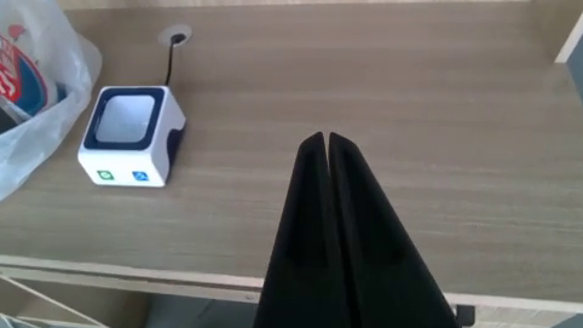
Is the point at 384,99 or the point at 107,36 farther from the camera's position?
the point at 107,36

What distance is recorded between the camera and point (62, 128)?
524 mm

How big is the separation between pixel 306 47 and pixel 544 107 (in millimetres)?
343

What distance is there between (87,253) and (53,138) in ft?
0.566

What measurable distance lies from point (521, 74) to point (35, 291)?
90.0 centimetres

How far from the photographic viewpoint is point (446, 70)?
564 mm

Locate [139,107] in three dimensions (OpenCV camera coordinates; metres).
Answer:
(-0.185, -0.070, 0.483)

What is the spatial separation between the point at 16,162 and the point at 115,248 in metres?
0.173

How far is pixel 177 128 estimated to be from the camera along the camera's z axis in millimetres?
519

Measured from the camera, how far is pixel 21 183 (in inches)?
19.84

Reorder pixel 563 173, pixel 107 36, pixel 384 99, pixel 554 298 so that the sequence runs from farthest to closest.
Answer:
1. pixel 107 36
2. pixel 384 99
3. pixel 563 173
4. pixel 554 298

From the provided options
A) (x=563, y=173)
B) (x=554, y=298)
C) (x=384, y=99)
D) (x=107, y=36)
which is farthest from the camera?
(x=107, y=36)

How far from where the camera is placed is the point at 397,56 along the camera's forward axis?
59.2 centimetres

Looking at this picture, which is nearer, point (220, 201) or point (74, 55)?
point (220, 201)

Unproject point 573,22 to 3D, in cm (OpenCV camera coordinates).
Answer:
(37.0, -18.5, 51.1)

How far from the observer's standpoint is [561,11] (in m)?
0.537

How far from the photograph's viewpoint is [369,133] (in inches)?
20.11

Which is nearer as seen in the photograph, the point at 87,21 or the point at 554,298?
the point at 554,298

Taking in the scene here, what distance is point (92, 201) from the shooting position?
1.584 ft

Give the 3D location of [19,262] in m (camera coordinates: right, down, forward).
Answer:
(-0.316, 0.114, 0.456)

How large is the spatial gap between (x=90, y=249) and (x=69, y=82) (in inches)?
9.88

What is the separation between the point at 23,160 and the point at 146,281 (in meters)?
0.217

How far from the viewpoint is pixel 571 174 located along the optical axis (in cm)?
45.2
